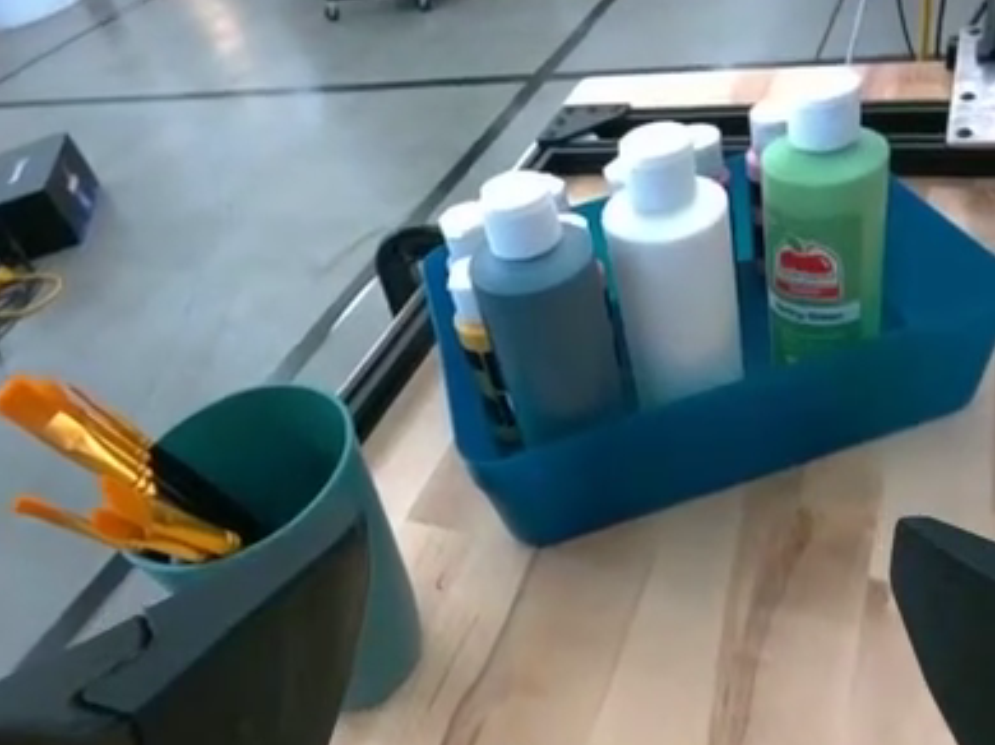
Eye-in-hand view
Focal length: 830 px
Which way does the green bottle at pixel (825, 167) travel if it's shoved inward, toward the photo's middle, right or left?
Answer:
left
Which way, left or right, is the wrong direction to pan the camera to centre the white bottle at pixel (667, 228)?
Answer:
left
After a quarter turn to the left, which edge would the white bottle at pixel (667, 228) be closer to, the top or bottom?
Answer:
top
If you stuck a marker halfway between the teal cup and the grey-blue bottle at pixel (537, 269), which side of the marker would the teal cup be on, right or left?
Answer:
left
